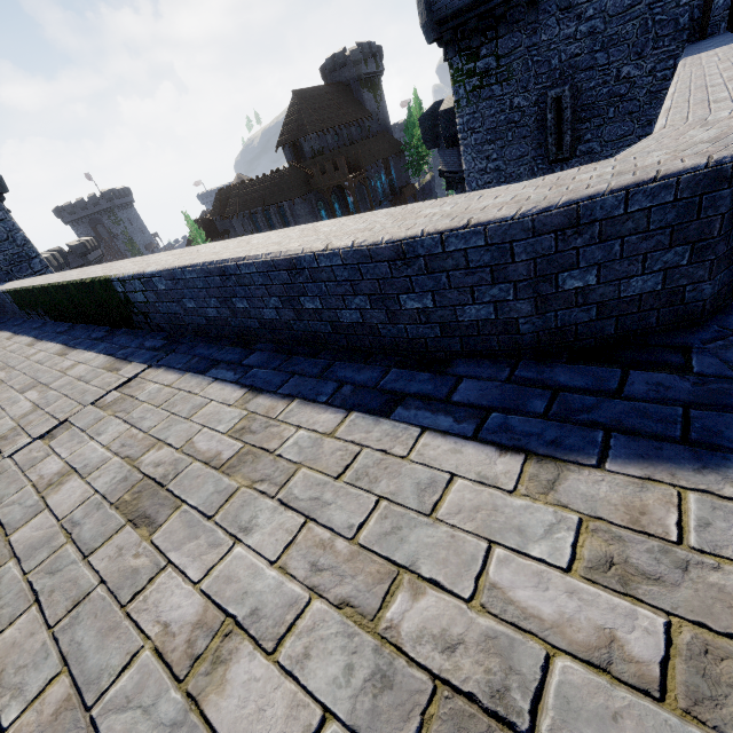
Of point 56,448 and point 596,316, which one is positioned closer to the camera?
point 596,316

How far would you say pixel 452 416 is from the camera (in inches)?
94.4

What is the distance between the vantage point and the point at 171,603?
6.17 ft

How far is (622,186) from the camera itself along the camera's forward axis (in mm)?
2025

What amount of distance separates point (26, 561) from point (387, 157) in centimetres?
6572

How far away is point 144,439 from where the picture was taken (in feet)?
11.0

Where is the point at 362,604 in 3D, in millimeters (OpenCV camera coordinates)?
(-18, 1043, 1608)

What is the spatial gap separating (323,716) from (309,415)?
1799 millimetres

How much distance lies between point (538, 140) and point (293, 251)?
1588cm

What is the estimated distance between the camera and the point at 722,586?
4.25 ft

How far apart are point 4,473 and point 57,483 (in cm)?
92

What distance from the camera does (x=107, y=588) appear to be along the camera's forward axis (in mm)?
2076

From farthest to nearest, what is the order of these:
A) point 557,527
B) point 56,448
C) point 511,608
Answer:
1. point 56,448
2. point 557,527
3. point 511,608

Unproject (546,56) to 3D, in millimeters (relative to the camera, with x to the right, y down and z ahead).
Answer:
(6445, -11068, 13094)

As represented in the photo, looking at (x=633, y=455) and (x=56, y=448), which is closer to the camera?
(x=633, y=455)

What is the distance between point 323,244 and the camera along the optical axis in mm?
2994

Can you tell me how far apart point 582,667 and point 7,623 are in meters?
2.93

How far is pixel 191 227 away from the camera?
5472 centimetres

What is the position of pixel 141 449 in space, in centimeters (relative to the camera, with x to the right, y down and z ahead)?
(-197, 73, 321)

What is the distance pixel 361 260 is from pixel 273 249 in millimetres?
1148

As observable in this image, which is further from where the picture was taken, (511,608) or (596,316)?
(596,316)

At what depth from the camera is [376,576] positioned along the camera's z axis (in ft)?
5.53

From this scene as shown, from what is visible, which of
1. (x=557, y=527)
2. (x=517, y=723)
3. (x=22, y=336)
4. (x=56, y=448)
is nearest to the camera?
(x=517, y=723)
